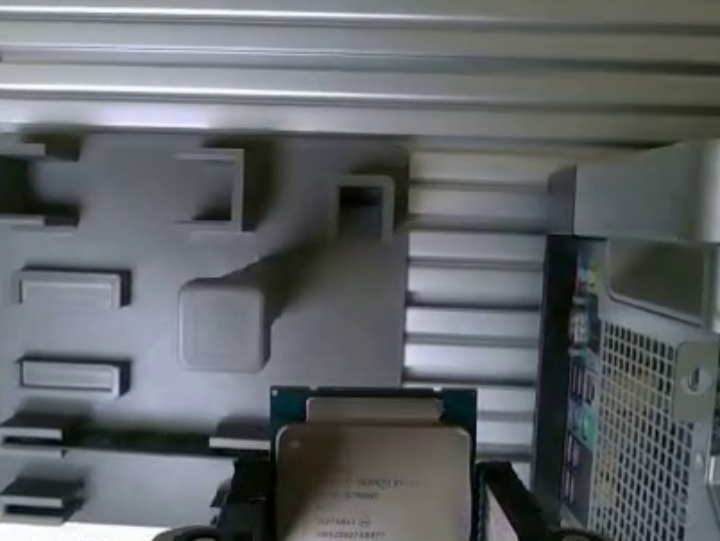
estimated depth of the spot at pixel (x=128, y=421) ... 36 cm
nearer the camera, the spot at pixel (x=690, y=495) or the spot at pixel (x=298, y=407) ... the spot at pixel (x=298, y=407)
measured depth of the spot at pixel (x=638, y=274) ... 27 cm
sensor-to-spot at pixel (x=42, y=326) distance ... 35 cm
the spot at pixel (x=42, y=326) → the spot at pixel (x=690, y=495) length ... 30 cm
